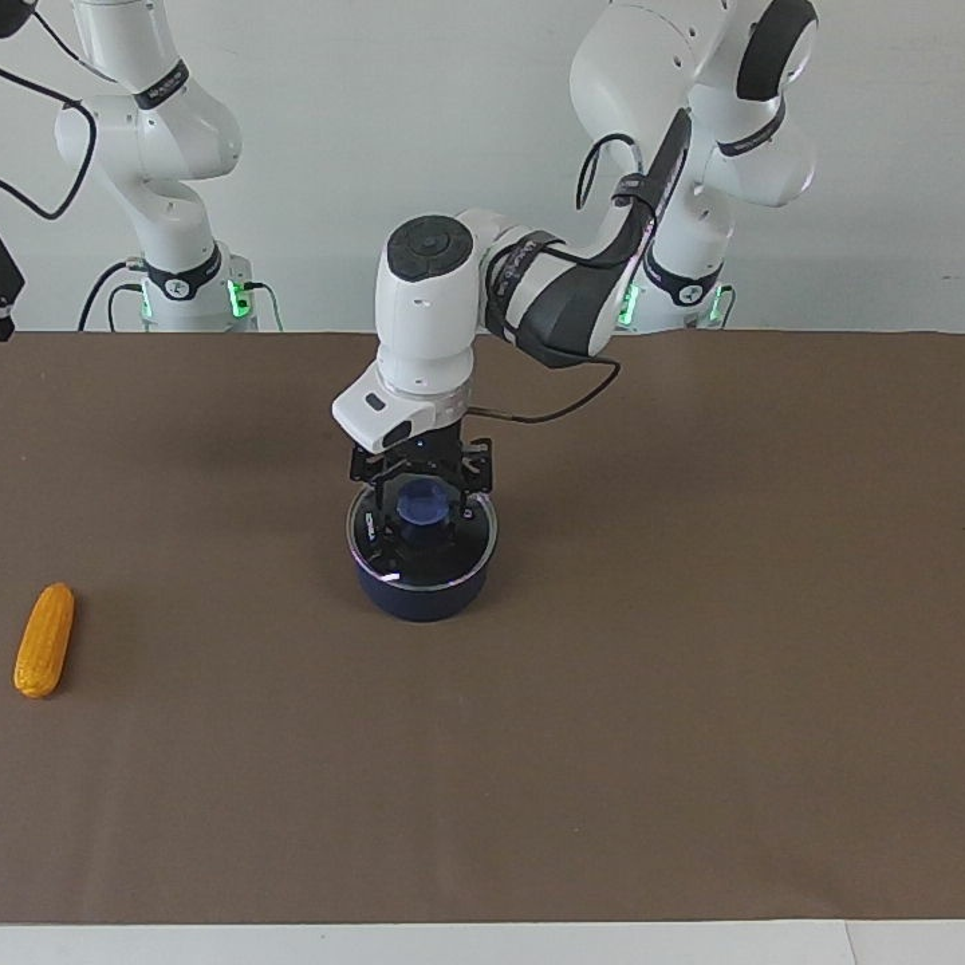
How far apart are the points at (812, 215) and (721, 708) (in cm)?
138.2
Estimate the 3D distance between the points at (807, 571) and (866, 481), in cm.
18.1
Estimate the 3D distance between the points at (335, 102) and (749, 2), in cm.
99.0
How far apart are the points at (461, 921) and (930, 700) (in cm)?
57.3
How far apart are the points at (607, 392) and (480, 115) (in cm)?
76.6
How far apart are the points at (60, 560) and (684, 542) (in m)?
0.770
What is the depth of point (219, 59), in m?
1.539
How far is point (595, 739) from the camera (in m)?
0.883
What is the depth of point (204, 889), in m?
0.793
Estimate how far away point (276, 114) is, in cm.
162.1
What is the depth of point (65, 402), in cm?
115.5
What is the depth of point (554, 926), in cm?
77.6
